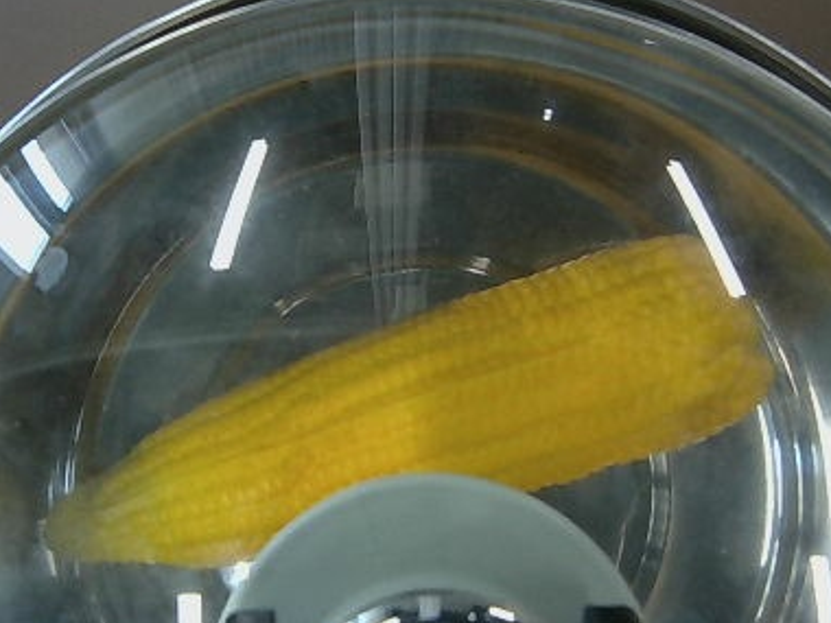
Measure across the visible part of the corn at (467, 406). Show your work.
Physical span ≈ 17.5 cm
Edges: (51, 545), (752, 312)
Span in the image = sqrt((752 - 51)^2 + (545 - 312)^2) = 739 px
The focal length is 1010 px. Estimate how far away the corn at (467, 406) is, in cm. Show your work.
Depth = focal length * physical span / span in the image = 1010 * 17.5 / 739 = 23.9 cm
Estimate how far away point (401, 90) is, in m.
0.216
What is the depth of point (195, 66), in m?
0.206
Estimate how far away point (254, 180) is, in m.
0.235
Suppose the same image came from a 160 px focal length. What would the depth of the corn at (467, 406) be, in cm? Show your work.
Depth = focal length * physical span / span in the image = 160 * 17.5 / 739 = 3.8 cm
